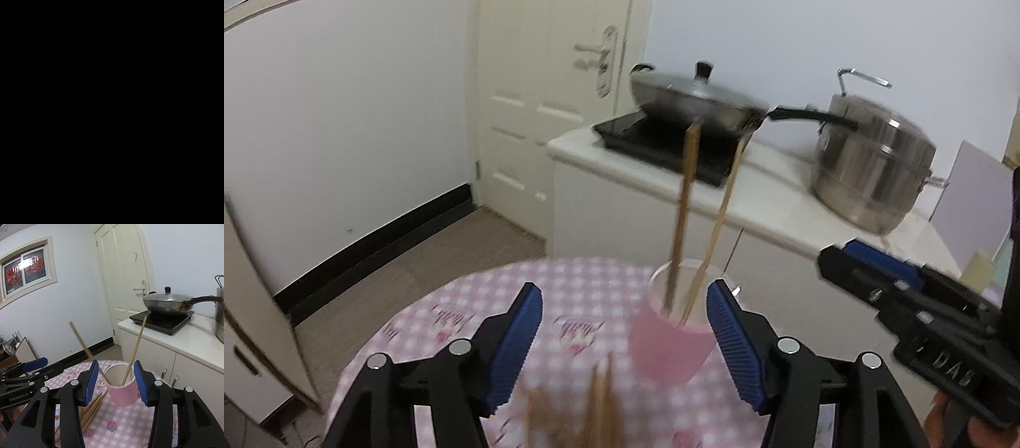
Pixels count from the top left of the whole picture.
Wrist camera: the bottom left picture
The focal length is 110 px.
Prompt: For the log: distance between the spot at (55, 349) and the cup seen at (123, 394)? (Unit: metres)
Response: about 1.576 metres

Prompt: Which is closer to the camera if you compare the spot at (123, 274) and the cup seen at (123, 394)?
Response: the cup seen at (123, 394)

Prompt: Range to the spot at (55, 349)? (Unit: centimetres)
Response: about 150.5 centimetres

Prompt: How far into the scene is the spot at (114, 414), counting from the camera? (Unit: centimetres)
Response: about 23.7 centimetres

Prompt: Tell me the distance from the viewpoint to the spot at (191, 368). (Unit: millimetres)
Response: about 298 millimetres

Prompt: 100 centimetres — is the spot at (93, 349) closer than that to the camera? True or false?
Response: false

